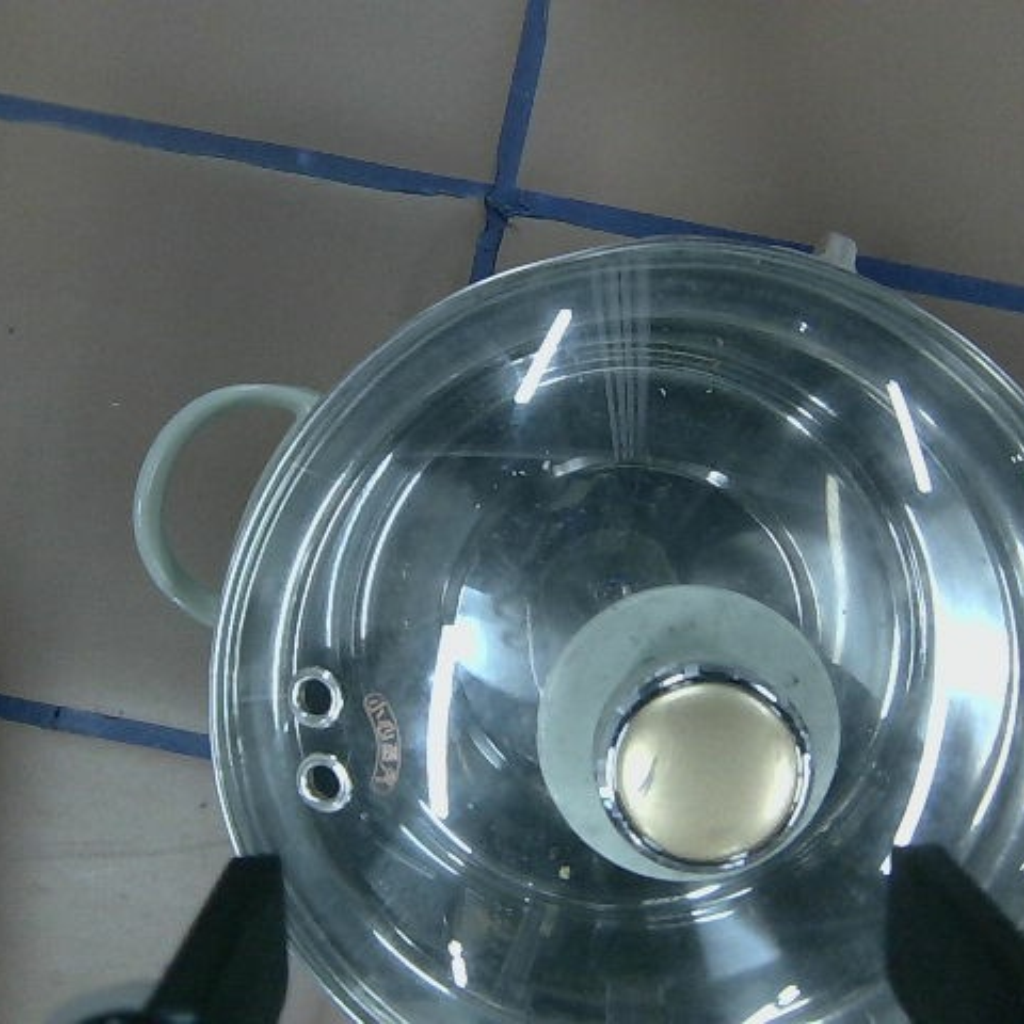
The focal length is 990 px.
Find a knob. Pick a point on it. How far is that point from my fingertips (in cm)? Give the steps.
Where the fingertips would meet: at (581, 876), depth: about 16.0 cm
Knob: at (707, 762), depth: about 20.2 cm
Ahead = object depth - fingertip depth = 20.2 - 16.0 = 4.2 cm
Right of the fingertips: about 2.9 cm
Down from the fingertips: about -0.7 cm
Distance = sqrt(ahead^2 + right^2 + down^2) = sqrt(4.2^2 + 2.9^2 + (-0.7)^2) = 5.2 cm
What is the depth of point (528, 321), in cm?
26.3
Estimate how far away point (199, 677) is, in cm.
40.4
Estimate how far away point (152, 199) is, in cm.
39.0
